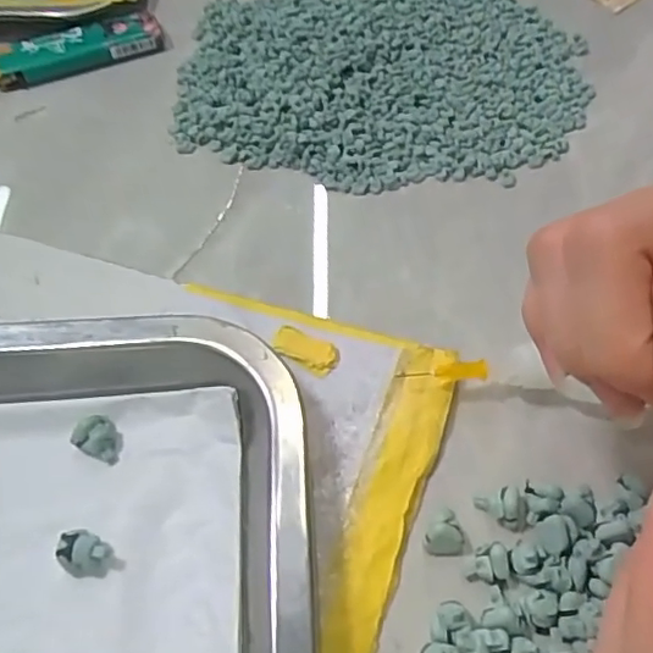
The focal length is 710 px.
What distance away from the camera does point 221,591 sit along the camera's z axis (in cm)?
20.8

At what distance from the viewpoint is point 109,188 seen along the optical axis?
0.304 metres

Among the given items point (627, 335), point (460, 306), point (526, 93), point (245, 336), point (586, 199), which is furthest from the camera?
point (526, 93)

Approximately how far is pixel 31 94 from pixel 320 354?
20.2cm

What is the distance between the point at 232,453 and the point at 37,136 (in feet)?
0.621

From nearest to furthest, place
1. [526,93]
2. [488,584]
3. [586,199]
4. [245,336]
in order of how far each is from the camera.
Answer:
[488,584], [245,336], [586,199], [526,93]

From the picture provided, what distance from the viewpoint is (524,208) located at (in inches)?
11.61

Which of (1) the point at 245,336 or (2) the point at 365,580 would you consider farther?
(1) the point at 245,336

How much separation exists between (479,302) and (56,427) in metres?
0.157

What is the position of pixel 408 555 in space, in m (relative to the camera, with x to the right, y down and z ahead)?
(0.025, 0.071, 0.215)

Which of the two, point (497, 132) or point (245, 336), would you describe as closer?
point (245, 336)

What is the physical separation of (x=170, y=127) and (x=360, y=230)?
0.344 ft

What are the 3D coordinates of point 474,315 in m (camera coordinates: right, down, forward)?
(0.056, -0.004, 0.266)

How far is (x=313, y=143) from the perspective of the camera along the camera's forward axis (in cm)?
30.7

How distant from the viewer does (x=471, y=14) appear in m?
0.363

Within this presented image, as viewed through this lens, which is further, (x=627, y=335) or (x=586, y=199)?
(x=586, y=199)

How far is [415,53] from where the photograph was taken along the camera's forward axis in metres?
0.343

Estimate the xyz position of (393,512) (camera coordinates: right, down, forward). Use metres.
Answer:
(0.021, 0.059, 0.221)

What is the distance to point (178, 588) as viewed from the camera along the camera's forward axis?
20.9 cm

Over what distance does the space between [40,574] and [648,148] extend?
29.3 cm

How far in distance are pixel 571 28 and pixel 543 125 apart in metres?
0.074

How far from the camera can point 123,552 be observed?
0.704 ft

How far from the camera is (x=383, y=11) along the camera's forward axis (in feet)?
1.170
